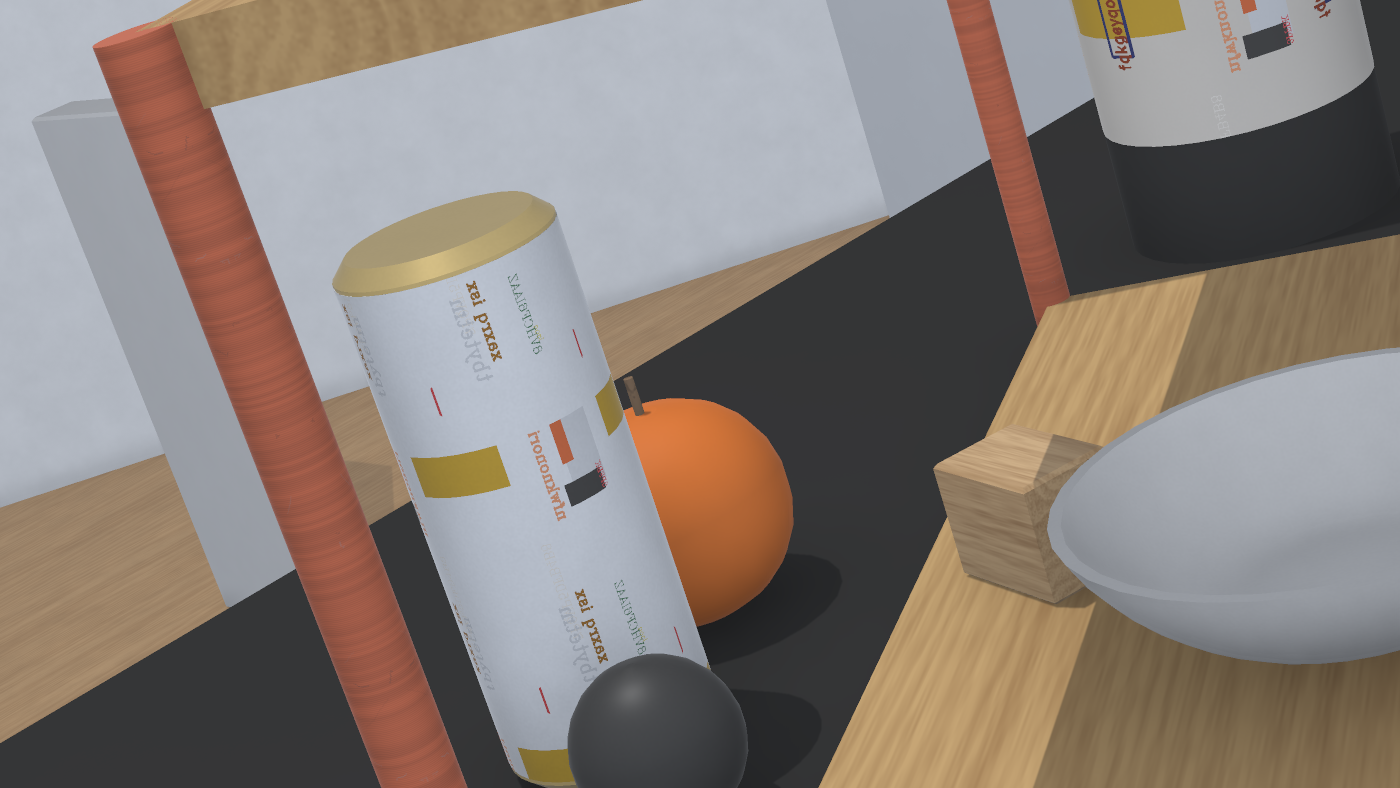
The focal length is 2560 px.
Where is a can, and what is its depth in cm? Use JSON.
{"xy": [515, 460], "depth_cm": 56.8}
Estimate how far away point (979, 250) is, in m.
0.897
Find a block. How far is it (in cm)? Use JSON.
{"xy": [1011, 508], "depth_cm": 58.4}
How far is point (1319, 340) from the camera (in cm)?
68.8
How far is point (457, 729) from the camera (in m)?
0.654
